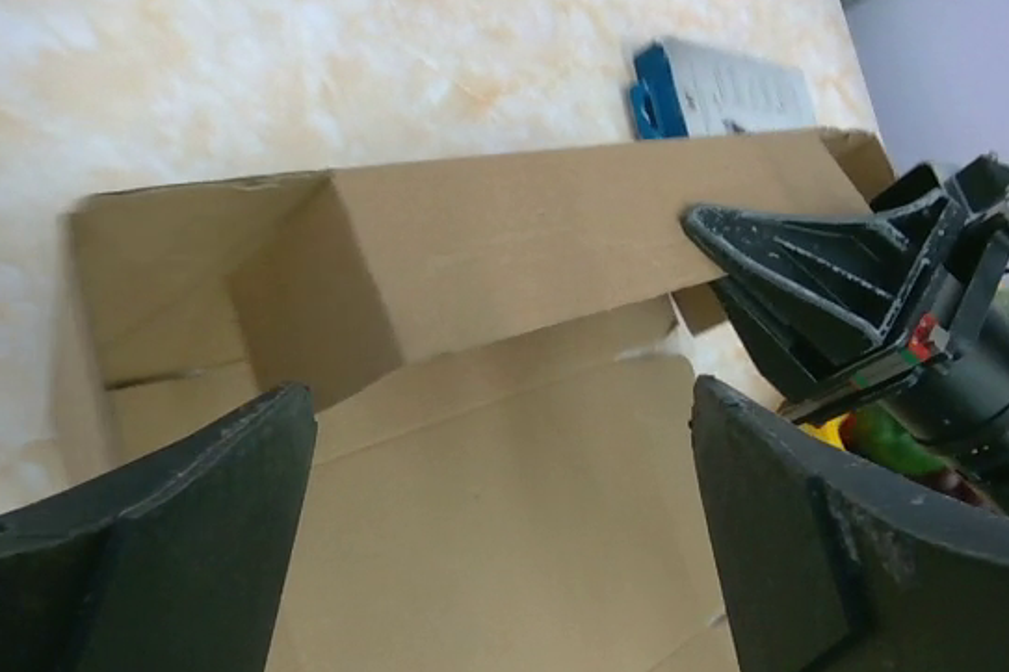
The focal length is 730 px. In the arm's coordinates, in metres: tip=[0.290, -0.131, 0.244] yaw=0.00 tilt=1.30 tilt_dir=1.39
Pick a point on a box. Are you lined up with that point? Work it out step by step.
Box: at (504, 576)
Going straight down, the gripper lands at: (227, 500)
Offset right in the picture ≈ 0.152 m
Offset up in the picture ≈ -0.030 m
Picture right, in the arm's axes = (cos(yaw), sin(yaw)) = (cos(0.00), sin(0.00)) = (1.000, 0.000)
Picture up, in the arm's axes = (-sin(yaw), cos(yaw)) = (0.000, 1.000)
Move = offset right × picture right + offset up × picture up = 0.152 × (1.000, 0.000) + (-0.030) × (0.000, 1.000) = (0.152, -0.030) m
Target = tip + move = (0.290, -0.131) + (0.152, -0.030) = (0.442, -0.161) m
Length of the move = √(0.152² + (-0.030)²) = 0.155 m
Lined up (within 0.02 m)? 0.155 ≥ 0.02, so no
